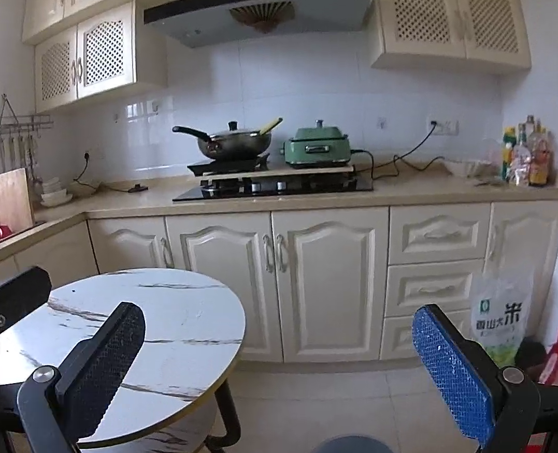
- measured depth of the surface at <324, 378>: 1.28 m
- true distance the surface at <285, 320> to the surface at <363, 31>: 1.39 m
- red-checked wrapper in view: False
